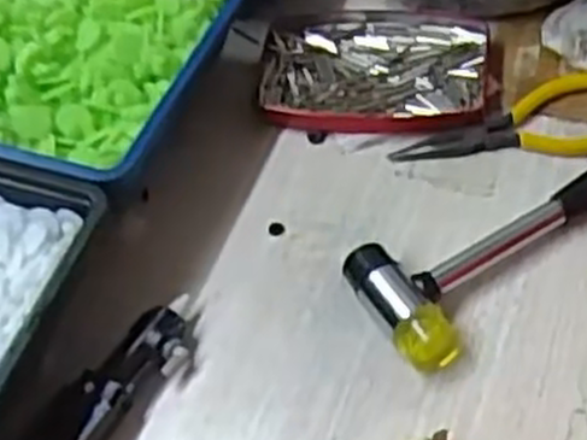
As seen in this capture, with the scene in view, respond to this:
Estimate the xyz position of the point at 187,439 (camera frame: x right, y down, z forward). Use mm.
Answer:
(-41, 91, 415)

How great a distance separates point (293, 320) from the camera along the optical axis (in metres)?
0.444

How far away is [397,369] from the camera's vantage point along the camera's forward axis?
0.415m

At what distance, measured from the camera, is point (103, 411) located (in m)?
0.411

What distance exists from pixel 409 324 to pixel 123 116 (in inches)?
6.54

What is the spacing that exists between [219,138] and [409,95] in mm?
100

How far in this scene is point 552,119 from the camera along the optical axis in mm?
487

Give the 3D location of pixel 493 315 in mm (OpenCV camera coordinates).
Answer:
(90, 44, 425)

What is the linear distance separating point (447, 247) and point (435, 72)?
113mm

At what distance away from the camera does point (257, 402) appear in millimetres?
421

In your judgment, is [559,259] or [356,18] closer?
[559,259]

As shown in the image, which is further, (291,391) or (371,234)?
(371,234)

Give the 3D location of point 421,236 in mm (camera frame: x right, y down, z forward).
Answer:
(62, 8, 460)

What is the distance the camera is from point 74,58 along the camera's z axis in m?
0.488

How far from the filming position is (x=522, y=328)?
42.0 centimetres

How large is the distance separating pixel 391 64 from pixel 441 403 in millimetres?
210

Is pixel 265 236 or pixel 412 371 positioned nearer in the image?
pixel 412 371

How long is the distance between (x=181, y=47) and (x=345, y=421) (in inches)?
7.80

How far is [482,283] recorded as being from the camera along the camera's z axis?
0.431 m

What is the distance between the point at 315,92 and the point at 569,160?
0.461 ft

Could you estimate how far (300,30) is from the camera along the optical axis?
0.549 meters

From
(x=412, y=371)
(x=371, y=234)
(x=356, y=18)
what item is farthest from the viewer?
(x=356, y=18)

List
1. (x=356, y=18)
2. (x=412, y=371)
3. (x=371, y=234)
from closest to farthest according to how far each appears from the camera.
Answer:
1. (x=412, y=371)
2. (x=371, y=234)
3. (x=356, y=18)
